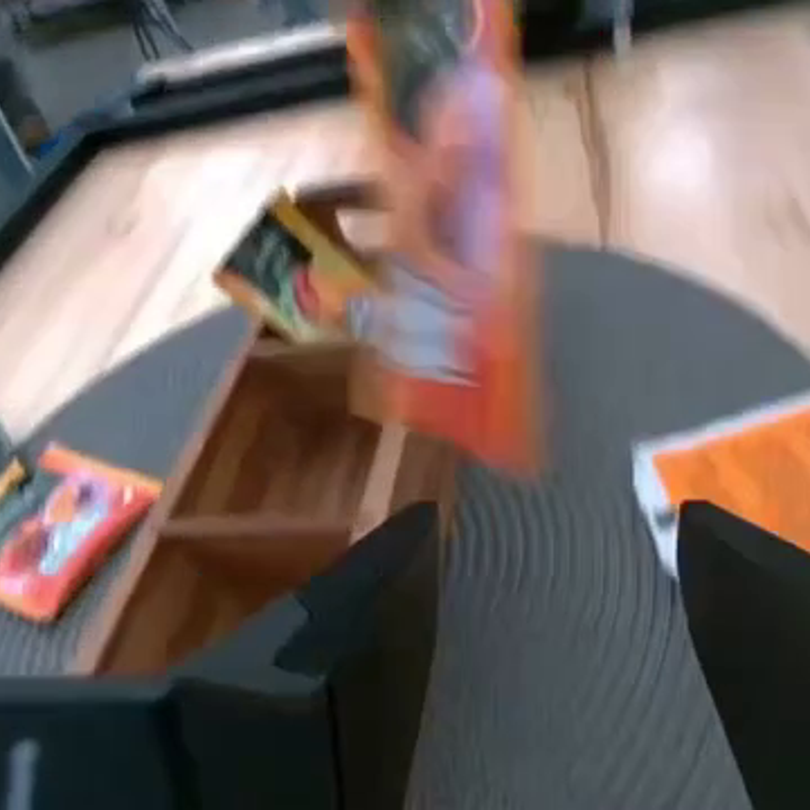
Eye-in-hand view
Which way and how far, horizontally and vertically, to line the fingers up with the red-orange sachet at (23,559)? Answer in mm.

left 192mm / down 93mm

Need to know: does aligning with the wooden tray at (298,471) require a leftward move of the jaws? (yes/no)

yes

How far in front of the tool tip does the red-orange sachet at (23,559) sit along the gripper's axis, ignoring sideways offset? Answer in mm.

144mm

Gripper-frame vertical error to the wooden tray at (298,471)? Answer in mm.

down 58mm

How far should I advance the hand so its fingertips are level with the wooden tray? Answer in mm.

151mm

